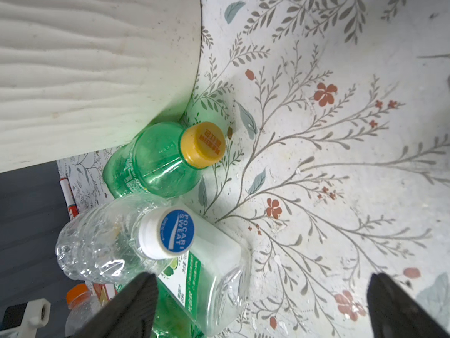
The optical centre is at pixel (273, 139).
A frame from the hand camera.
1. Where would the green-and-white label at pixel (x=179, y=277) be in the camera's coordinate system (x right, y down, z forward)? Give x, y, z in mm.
-72, 112, 225
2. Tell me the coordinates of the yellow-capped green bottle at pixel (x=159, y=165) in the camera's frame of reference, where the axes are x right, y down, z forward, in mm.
-82, 19, 204
